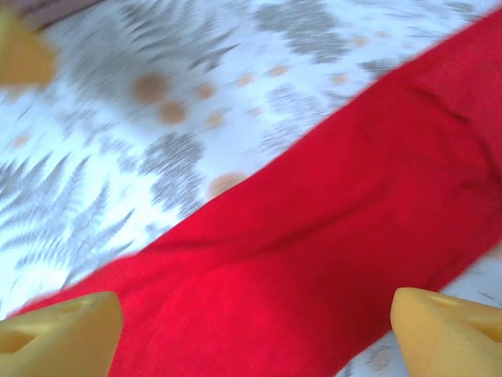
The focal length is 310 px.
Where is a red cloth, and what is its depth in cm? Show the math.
Location: (329, 236)
Edges: (265, 168), (375, 340)
Apparent size = √((375 - 265)² + (340 - 168)²) = 204 px
Actual size ≈ 15.1 cm
Distance = focal length × actual size / apparent size = 310 × 15.1 / 204 = 22.9 cm
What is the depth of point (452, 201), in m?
0.240
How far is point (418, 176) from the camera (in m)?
0.251
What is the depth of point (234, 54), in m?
0.326
